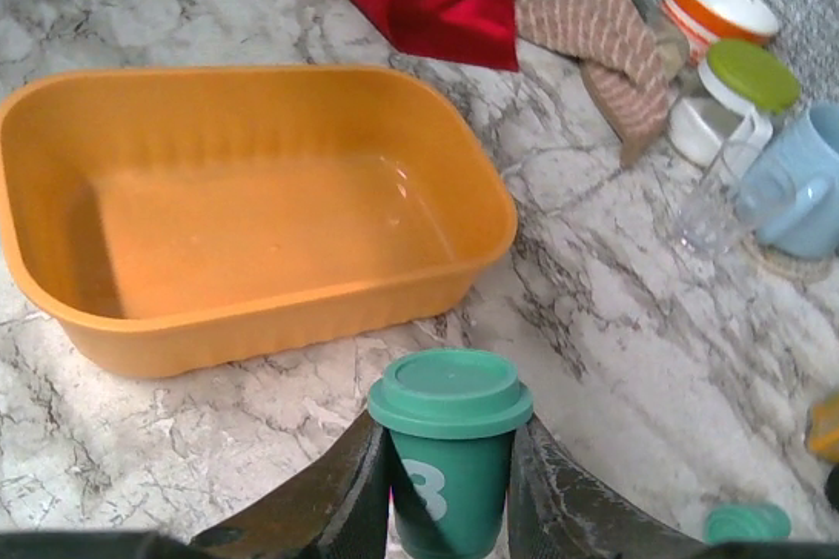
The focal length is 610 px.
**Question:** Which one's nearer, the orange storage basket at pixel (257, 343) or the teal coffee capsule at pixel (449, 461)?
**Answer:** teal coffee capsule

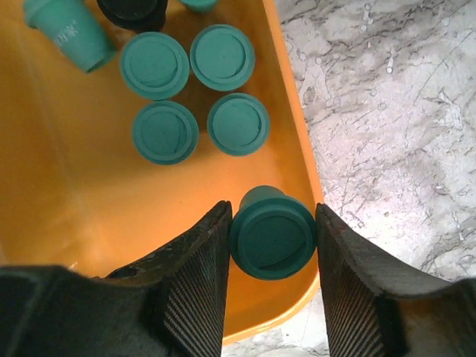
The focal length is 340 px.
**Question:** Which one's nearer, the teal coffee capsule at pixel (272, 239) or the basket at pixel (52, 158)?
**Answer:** teal coffee capsule

